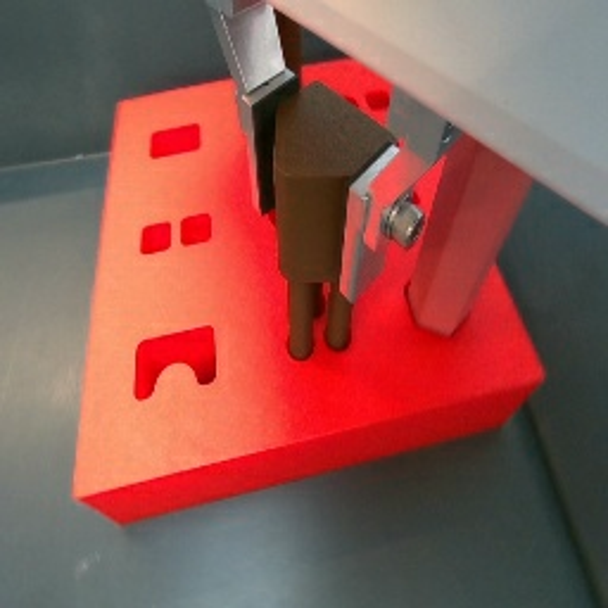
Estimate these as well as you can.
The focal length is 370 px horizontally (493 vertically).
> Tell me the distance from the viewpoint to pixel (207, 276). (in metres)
around 0.211 m
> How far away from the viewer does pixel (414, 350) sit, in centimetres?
around 18.8 cm
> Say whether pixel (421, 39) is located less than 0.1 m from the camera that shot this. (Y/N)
Y
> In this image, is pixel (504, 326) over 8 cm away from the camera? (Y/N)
Y
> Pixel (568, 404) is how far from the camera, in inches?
around 8.0 in
